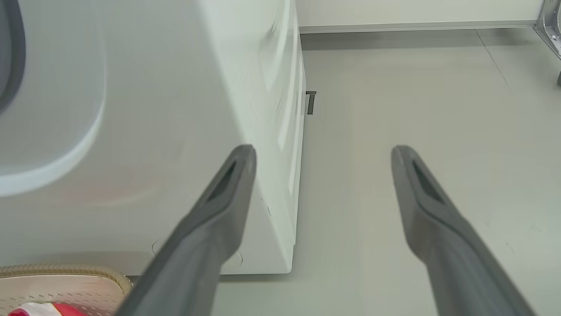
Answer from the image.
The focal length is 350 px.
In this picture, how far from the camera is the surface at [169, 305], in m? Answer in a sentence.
Relative to the camera, the surface at [169, 305] sits at a depth of 0.062 meters.

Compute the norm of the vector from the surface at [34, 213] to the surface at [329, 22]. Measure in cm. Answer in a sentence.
The estimated distance from the surface at [329, 22] to the surface at [34, 213] is 69.3 centimeters.

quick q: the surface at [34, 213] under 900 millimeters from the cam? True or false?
true

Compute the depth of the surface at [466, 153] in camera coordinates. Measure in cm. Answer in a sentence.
Along the camera's viewing axis, the surface at [466, 153] is 60.3 centimeters out.

